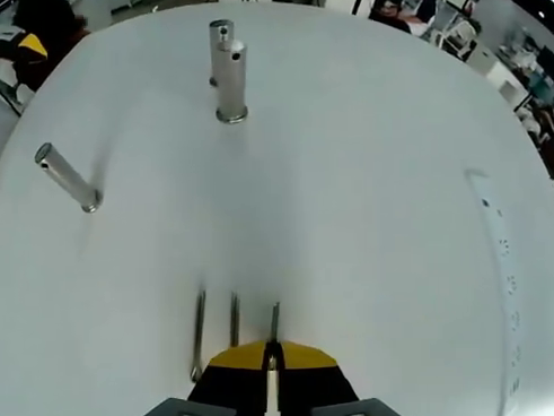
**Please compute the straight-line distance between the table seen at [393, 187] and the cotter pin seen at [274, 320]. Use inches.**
I'd say 5.3 inches.

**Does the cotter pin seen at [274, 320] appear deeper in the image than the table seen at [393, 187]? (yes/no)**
no

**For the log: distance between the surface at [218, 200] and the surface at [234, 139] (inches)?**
Somewhere around 2.1 inches.

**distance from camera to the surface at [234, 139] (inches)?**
Close to 6.8 inches.

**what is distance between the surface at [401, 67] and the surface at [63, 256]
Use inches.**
18.3 inches or so.

